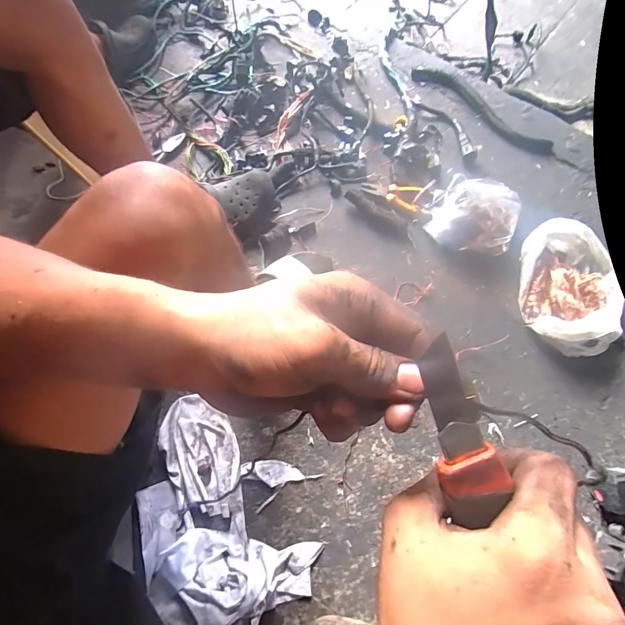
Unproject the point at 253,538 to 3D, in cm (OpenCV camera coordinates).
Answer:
(-10.1, 38.7, 63.3)

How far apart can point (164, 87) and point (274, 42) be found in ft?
1.02

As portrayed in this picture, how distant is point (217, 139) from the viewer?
88.6 centimetres

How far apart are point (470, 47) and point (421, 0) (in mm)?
293

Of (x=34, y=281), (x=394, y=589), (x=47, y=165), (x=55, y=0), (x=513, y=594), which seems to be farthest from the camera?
(x=47, y=165)

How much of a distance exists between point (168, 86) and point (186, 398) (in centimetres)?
76.5

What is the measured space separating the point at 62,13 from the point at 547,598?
1.958 feet

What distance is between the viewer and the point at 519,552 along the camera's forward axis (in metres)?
0.14

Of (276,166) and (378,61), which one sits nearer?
(276,166)

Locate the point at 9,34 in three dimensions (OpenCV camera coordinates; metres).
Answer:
(-0.316, -0.290, 0.385)

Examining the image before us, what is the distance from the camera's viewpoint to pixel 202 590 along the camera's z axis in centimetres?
57.4

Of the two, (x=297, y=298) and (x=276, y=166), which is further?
(x=276, y=166)

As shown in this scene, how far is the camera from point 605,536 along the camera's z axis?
58.3 centimetres

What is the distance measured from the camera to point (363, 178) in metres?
0.86

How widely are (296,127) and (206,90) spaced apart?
250mm

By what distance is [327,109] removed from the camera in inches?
35.89

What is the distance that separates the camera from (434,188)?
0.82 metres

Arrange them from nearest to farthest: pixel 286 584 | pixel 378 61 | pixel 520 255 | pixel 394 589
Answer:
pixel 394 589 → pixel 286 584 → pixel 520 255 → pixel 378 61

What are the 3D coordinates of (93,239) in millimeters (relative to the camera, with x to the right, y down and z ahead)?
(-154, -52, 260)

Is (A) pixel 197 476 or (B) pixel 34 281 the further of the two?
(A) pixel 197 476

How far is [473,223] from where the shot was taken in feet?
2.50

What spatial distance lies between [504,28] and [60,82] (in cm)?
148.6

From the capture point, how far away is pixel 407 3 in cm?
140.6
